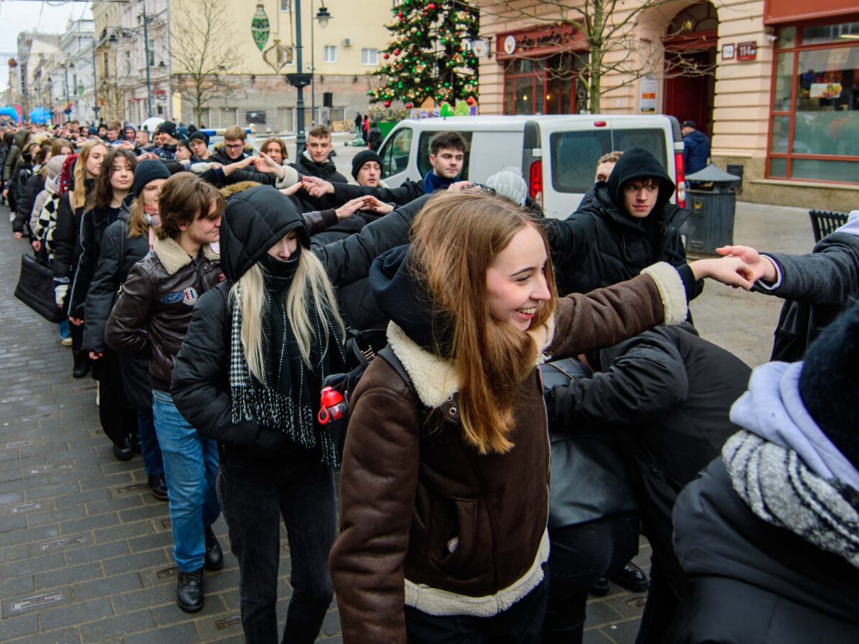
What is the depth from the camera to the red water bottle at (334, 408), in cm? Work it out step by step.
Edge pixels: (325, 386), (325, 425)
True size parallel to the image plane ≈ 10.6 cm
Size in pixels = 425 - 386 = 39 px
Focal length ≈ 880 px
Distance = focal length × true size / size in pixels = 880 × 10.6 / 39 = 239.2 cm
